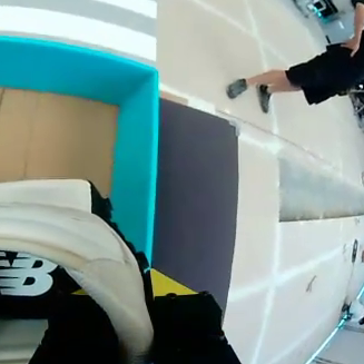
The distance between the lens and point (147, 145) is 1 foot.
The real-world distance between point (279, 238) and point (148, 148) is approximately 7 feet.
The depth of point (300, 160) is 8 feet.
